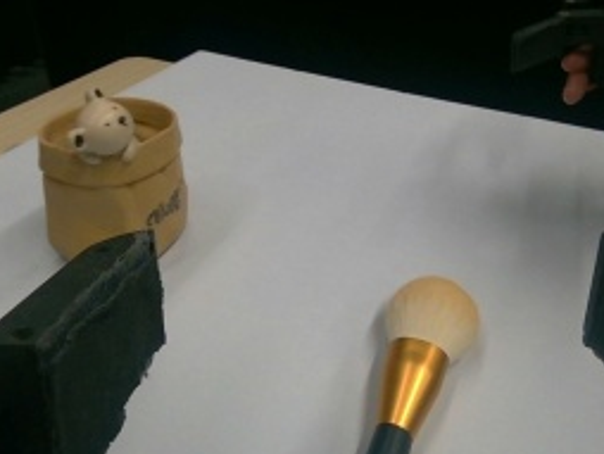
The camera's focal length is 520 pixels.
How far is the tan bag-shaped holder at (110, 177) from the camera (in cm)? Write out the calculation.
Physical size ≈ 7.2 cm
Edges: (44, 175), (182, 168)
Size in the image = √((182 − 44)² + (175 − 168)²) = 138 px
Distance from the camera = focal length × physical size / size in the image = 520 × 7.2 / 138 = 27.1 cm
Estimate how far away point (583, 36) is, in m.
0.344
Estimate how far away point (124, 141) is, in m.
0.253
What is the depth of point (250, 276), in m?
0.309
